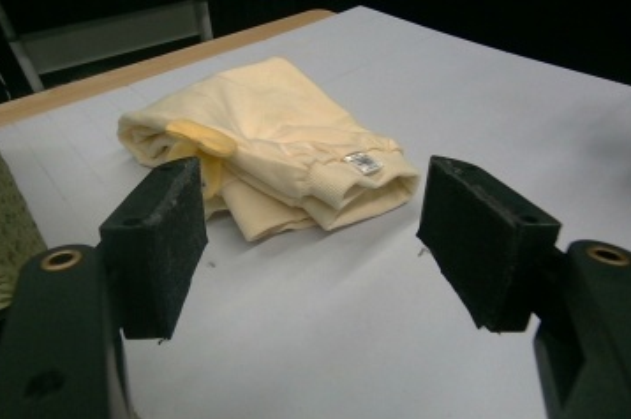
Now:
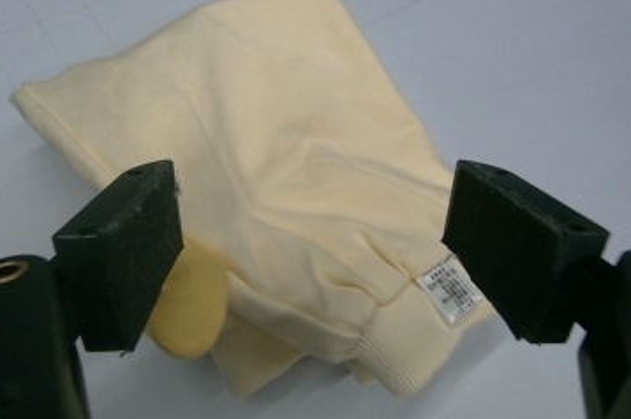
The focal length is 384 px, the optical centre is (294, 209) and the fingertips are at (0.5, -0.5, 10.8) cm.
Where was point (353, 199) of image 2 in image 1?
[306, 136]
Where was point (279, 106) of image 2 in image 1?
[261, 108]
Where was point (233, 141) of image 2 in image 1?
[238, 122]
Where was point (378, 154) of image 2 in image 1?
[322, 126]
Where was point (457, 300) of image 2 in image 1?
[367, 164]
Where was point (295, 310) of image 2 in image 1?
[272, 159]
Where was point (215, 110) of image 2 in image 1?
[226, 108]
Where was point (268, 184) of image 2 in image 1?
[258, 138]
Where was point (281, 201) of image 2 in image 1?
[265, 142]
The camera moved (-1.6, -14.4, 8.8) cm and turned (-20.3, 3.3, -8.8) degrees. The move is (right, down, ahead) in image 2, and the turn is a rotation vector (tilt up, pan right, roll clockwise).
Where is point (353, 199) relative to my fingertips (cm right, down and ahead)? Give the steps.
In image 1: (306, 136)
Lens distortion: small
Without the rotation = (306, 136) rotated by (20.3, -3.3, 8.8) degrees = (308, -20)
Disparity in y = -20 - 199 = -219 px
Pixels from centre = -20 - 209 = -229 px
Depth = (focal length * move down - pixels from centre * move ahead) / disparity = (384 * (-14.4) - (-229) * 8.8) / (-219) = (-5529.6 - (-2015.2)) / (-219) = -3514.4 / (-219) = 16.0 cm
Right of the camera = (x - centre x) * depth / focal length = (353 - 294) * 16.0 / 384 = 2.5 cm
Down from the camera = (y - centre y) * depth / focal length = (199 - 209) * 16.0 / 384 = -0.4 cm
Offset = (right, down, depth) - fingertips = (2.5, -0.4, 16.0) - (0.5, -0.5, 10.8) = (2.0, 0.1, 5.2) cm
Between the fingers? no
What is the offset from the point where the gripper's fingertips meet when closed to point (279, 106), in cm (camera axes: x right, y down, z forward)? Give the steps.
In image 1: (261, 108)
Lens distortion: small
Without the rotation = (261, 108) rotated by (20.3, -3.3, 8.8) degrees = (261, -68)
Disparity in y = -68 - 106 = -174 px
Pixels from centre = -68 - 209 = -277 px
Depth = (focal length * move down - pixels from centre * move ahead) / disparity = (384 * (-14.4) - (-277) * 8.8) / (-174) = (-5529.6 - (-2437.6)) / (-174) = -3092 / (-174) = 17.8 cm
Right of the camera = (x - centre x) * depth / focal length = (279 - 294) * 17.8 / 384 = -0.7 cm
Down from the camera = (y - centre y) * depth / focal length = (106 - 209) * 17.8 / 384 = -4.8 cm
Offset = (right, down, depth) - fingertips = (-0.7, -4.8, 17.8) - (0.5, -0.5, 10.8) = (-1.2, -4.3, 7.0) cm
Between the fingers? no
